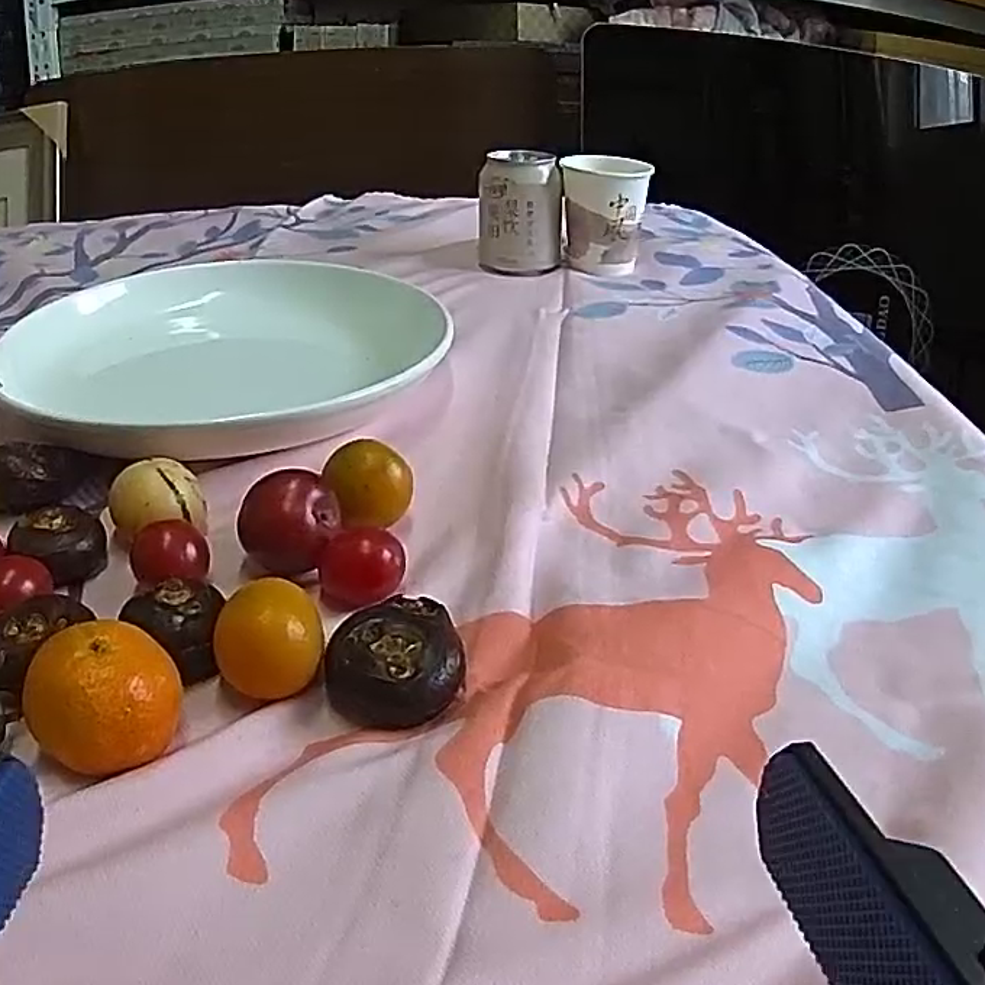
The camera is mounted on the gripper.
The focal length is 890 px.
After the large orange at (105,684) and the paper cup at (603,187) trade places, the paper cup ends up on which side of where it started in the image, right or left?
left
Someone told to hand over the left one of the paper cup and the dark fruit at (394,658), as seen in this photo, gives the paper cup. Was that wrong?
yes
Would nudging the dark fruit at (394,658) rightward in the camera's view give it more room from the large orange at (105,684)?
yes
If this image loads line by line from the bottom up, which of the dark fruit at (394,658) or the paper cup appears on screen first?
the dark fruit
